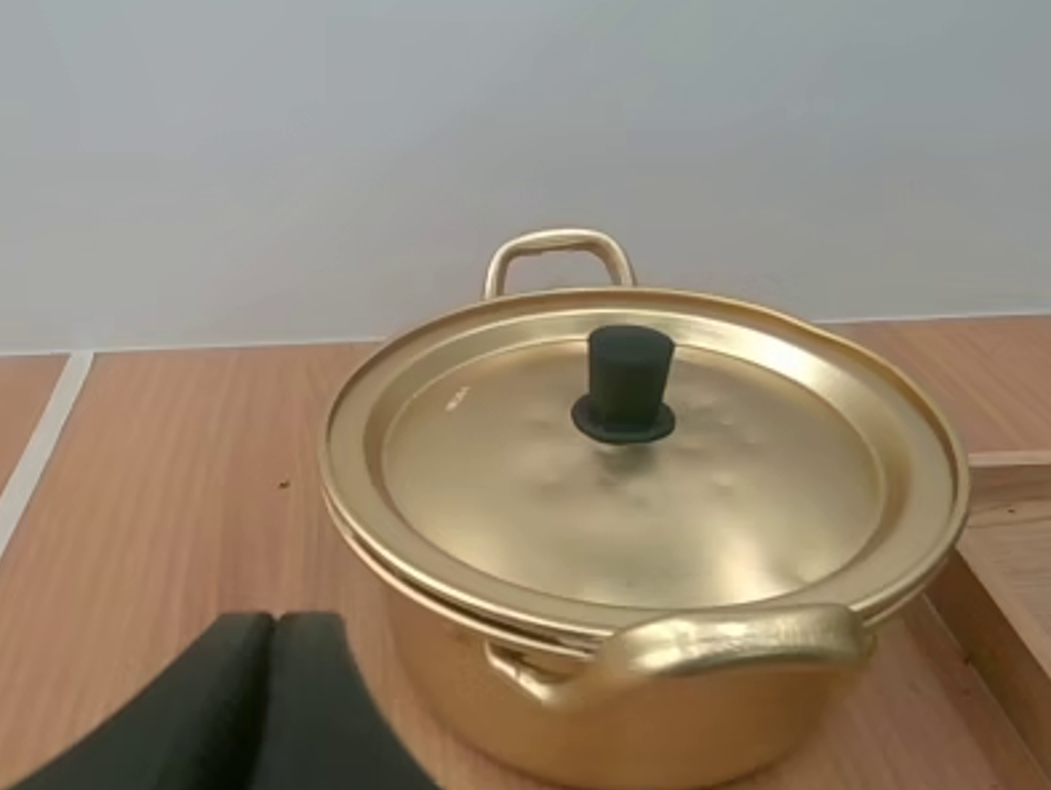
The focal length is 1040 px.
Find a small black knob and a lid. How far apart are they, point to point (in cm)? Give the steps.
Small black knob: at (622, 412), depth ≈ 27.6 cm
Lid: at (580, 465), depth ≈ 26.8 cm
Gap in the image plane ≈ 1.9 cm
Depth gap = 27.6 − 26.8 = 0.8 cm
Distance = √(gap in the image plane² + depth gap²) = √(1.9² + 0.8²) = 2.1 cm
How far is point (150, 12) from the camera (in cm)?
42.2
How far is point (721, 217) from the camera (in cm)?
46.8
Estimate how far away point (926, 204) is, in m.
0.465
